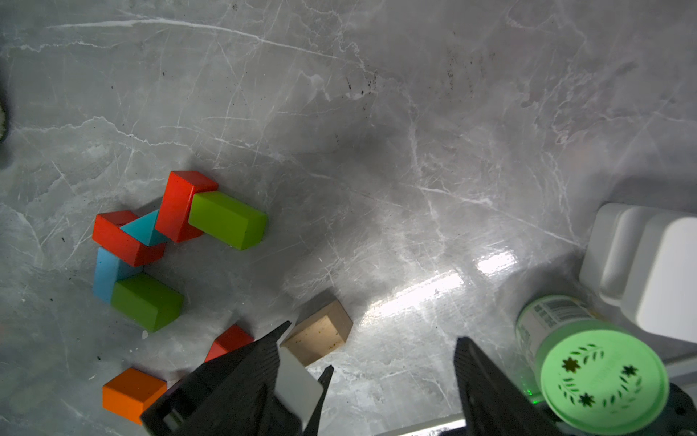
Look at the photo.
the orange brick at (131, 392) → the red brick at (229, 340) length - 16.4 cm
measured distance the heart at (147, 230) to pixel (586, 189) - 39.4 cm
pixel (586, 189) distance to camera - 18.3 cm
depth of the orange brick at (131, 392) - 29.4 cm
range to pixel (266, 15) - 22.1 cm
